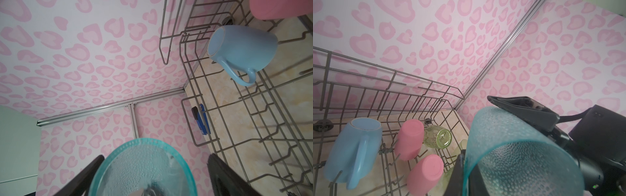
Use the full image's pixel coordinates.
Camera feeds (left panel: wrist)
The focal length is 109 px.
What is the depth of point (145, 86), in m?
0.680
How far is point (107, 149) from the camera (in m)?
0.656
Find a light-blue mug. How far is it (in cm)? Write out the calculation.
Pixel: (242, 47)
Endpoints: (216, 29), (265, 66)
Span in the image = √((265 - 216)² + (66 - 29)²) = 61 px
Real span ≈ 12.1 cm
Depth = focal length · real span / span in the image = 109 · 12.1 / 61 = 21.6 cm
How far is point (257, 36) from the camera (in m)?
0.205
